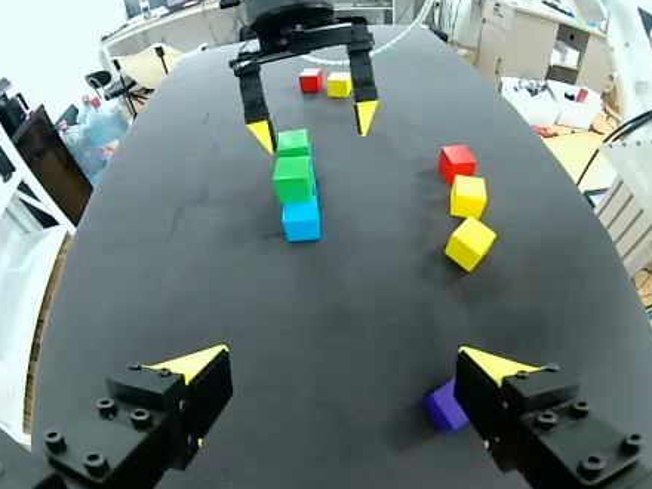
### Turned upside down by a half turn, would the image show the purple cube at pixel (x=443, y=409) in its left half?
[A] yes [B] no
[A]

### Which is safer from a crop that removes the top part of the photo, the green cube at pixel (x=292, y=175) or the purple cube at pixel (x=443, y=409)?
[A] the green cube [B] the purple cube
[B]

### If the gripped yellow cube at pixel (x=338, y=82) were shoved straight away from the purple cube at pixel (x=443, y=409), which way would it slide in the camera's view, right or left?
[A] right [B] left
[B]

### A robot reported the gripped yellow cube at pixel (x=338, y=82) as the less distant object compared with the purple cube at pixel (x=443, y=409). Was that report accurate?
[A] yes [B] no
[B]

### If a depth cutoff kept only the closer of the gripped yellow cube at pixel (x=338, y=82) and the purple cube at pixel (x=443, y=409), would the gripped yellow cube at pixel (x=338, y=82) be cut out?
[A] no [B] yes
[B]

